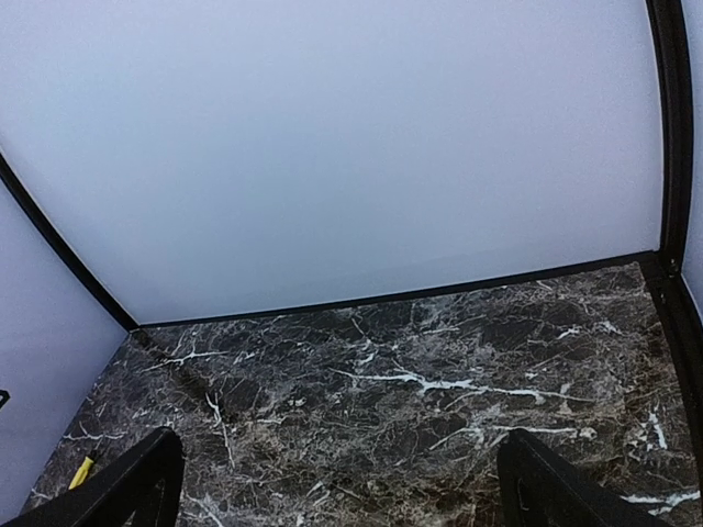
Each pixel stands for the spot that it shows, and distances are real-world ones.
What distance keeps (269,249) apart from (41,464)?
0.771m

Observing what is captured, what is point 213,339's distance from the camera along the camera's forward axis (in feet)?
2.241

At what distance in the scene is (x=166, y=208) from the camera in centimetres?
60.6

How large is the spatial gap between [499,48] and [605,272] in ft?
0.977

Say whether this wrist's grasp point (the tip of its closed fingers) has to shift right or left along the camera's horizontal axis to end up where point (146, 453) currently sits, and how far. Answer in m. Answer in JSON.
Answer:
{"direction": "left", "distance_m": 0.047}

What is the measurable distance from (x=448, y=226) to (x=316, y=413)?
29.2cm

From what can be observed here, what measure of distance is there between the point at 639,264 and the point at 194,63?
631 millimetres

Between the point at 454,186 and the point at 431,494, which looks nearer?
the point at 431,494

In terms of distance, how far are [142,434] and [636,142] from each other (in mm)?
849

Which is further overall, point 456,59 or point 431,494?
point 456,59

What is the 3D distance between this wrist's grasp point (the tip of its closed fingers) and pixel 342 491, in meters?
0.316

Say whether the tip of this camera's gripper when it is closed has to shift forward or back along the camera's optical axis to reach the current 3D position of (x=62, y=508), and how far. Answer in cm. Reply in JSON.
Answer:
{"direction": "back", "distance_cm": 4.5}

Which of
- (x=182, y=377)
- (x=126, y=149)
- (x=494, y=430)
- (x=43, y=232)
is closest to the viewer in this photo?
(x=494, y=430)

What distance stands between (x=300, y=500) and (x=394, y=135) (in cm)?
42.7

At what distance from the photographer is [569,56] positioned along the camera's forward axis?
0.975 ft

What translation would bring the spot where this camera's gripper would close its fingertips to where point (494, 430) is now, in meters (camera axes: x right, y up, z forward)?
(0.152, -0.113, 0.234)

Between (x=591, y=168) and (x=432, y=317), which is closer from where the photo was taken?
(x=591, y=168)

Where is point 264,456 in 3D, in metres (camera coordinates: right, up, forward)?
(-0.096, -0.241, 0.425)

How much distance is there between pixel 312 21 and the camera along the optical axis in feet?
1.155

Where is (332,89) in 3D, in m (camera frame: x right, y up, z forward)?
(-0.010, 0.201, 0.401)

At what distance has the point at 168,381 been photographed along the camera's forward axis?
25.28 inches

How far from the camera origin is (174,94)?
17.90 inches

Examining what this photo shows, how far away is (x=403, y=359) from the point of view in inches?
17.85

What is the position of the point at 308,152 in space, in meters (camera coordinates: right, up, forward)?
(-0.042, 0.143, 0.464)

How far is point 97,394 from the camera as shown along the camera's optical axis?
73.1 cm

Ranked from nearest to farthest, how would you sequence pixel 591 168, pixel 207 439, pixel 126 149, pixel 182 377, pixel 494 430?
pixel 494 430 < pixel 591 168 < pixel 207 439 < pixel 126 149 < pixel 182 377

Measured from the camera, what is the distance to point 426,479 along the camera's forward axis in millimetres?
321
